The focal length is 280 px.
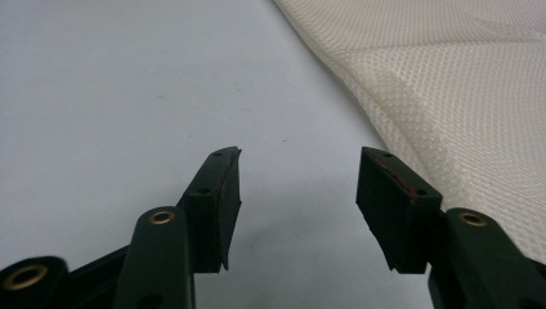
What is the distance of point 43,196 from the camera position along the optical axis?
0.413ft

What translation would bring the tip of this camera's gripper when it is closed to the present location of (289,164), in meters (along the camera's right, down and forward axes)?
(-0.001, -0.003, 0.032)

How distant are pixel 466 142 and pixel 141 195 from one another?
6.84 inches

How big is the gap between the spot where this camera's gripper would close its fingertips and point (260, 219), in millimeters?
29

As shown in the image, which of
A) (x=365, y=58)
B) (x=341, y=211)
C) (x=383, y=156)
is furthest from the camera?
(x=365, y=58)

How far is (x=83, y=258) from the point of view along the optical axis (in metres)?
0.111

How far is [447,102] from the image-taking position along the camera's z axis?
169 mm

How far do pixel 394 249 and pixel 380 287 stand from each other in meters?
0.042

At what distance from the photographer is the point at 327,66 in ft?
0.658

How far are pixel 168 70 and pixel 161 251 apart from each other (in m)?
0.157

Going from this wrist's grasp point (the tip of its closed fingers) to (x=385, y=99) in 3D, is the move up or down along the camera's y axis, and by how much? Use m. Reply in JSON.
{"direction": "up", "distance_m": 0.039}

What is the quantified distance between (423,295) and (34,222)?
164mm

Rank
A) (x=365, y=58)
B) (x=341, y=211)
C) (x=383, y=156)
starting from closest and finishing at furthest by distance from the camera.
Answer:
(x=383, y=156)
(x=341, y=211)
(x=365, y=58)

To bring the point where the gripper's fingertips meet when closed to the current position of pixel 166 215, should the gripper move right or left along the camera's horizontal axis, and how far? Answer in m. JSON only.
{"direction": "left", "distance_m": 0.036}

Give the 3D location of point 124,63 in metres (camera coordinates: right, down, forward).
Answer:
(-0.100, -0.061, 0.187)

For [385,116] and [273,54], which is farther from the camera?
[273,54]

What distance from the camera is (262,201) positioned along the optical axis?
0.131 m

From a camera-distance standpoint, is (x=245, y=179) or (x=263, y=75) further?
(x=263, y=75)

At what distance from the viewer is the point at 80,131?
14.9 cm

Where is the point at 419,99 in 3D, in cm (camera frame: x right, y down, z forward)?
(8.1, -3.1, 15.5)

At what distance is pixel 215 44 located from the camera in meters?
0.209

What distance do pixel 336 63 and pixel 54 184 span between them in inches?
6.86

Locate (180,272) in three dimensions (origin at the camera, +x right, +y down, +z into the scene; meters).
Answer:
(-0.017, 0.022, 0.052)

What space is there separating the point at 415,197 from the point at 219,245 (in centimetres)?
5.2

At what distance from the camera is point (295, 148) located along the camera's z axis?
152mm

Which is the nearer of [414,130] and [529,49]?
[414,130]

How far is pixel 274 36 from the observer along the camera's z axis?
0.729ft
